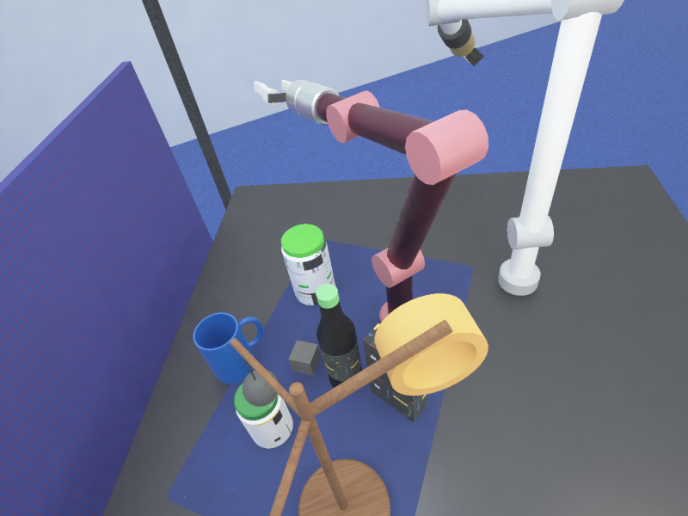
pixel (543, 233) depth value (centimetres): 75.4
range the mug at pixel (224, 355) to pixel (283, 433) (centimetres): 15.8
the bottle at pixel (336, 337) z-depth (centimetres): 65.1
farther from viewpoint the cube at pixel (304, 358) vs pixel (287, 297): pixel (287, 297)
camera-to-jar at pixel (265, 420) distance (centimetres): 63.9
